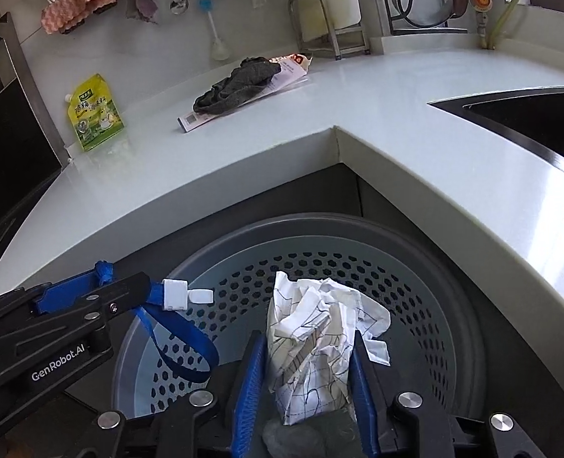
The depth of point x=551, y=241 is 9.8 cm.
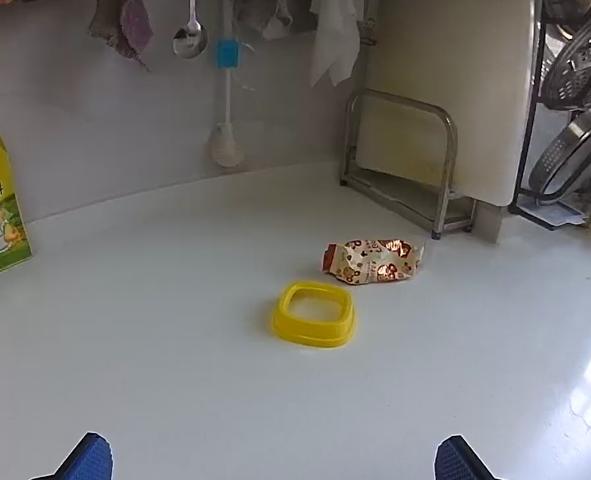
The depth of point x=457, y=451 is 9.1 cm.
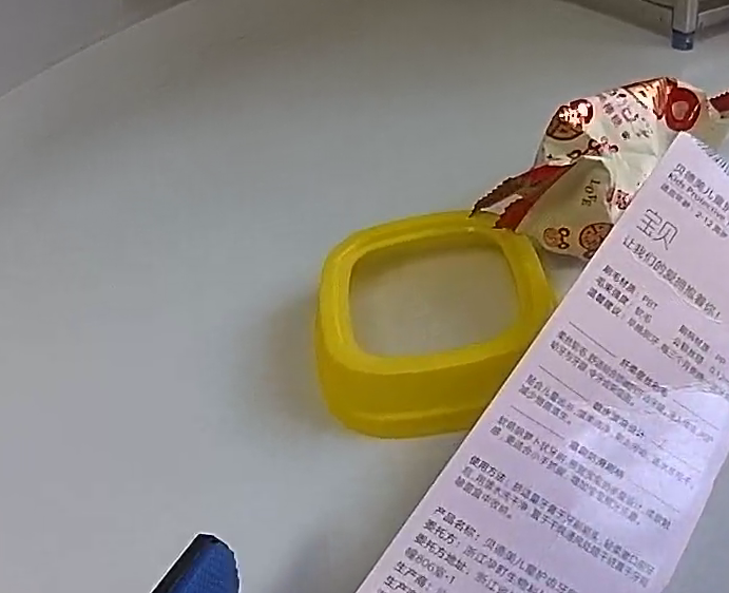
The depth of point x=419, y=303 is 19.3 cm.
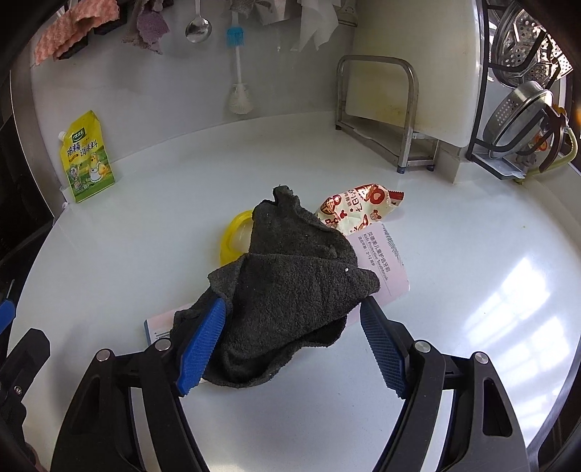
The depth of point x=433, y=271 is 16.7 cm.
